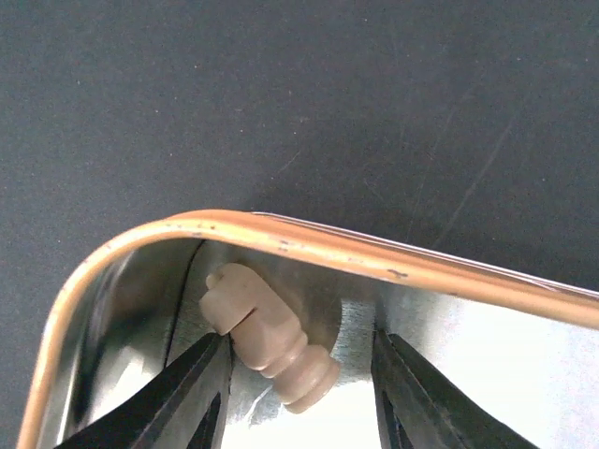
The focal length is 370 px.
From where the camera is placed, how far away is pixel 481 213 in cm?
9.8

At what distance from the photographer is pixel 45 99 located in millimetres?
102

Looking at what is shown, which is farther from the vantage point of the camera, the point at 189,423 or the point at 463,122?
the point at 463,122

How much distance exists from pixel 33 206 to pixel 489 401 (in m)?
0.14

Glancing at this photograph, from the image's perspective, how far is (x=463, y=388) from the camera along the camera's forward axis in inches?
3.88

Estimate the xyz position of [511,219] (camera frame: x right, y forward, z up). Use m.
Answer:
(0.057, 0.098, 0.002)

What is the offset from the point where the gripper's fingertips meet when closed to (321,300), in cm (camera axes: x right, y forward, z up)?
(0.5, 0.2, 1.4)

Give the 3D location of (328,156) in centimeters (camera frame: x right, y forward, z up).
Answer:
(0.8, 10.0, 1.9)

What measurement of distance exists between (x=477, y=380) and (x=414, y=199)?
0.05 meters

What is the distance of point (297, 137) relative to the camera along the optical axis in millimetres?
100

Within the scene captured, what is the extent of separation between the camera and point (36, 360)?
0.10m

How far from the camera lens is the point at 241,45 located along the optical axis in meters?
0.10

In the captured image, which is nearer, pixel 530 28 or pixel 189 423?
pixel 189 423

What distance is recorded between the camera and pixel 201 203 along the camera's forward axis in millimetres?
101

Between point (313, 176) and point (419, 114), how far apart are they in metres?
0.03

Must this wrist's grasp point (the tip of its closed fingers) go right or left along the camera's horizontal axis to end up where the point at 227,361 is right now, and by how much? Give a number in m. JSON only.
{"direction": "left", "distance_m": 0.020}

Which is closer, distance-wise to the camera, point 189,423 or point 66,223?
point 189,423

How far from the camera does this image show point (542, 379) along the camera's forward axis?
0.10 meters

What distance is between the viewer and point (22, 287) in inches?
4.08

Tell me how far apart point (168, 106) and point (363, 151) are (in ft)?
0.18

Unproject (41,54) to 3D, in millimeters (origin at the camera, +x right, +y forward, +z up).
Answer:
(-73, 102, 49)

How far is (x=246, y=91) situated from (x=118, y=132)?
3.8 cm

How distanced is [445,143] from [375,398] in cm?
7.0

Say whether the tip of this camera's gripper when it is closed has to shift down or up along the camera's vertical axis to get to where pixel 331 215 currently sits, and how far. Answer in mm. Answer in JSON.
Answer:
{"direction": "up", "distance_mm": 36}

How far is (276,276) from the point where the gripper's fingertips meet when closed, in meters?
0.02
